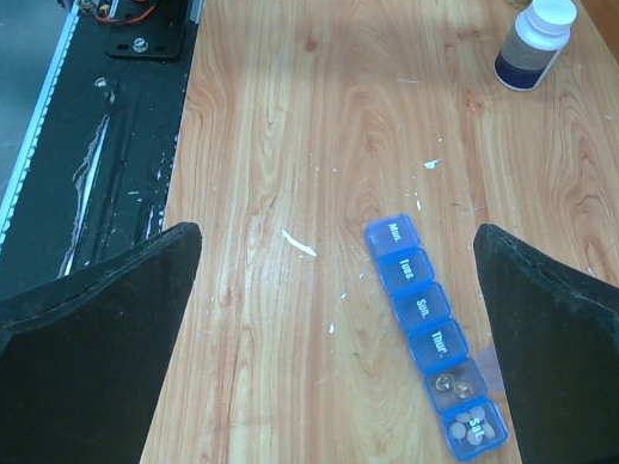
The remaining forward travel before the fingers are even with the pill box @ 437,346 is 1.5 inches.
Lining my fingers up with the white cap @ 552,11 takes a sideways move of 6.8 inches right.
The distance separating the vial @ 539,37 from the fingertips is 13.2 inches.
